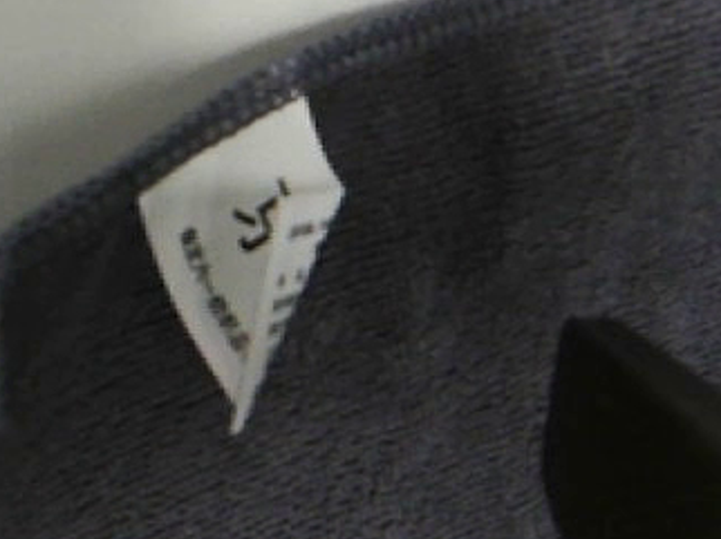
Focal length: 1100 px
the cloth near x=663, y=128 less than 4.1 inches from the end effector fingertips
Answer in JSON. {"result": true}
